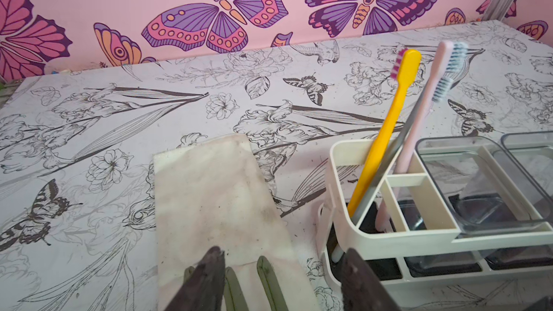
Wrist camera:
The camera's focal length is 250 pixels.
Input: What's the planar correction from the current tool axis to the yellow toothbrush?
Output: You'd go 3.5 inches to the right and 1.5 inches up.
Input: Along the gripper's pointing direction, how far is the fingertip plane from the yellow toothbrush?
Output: The yellow toothbrush is 4.5 inches ahead.
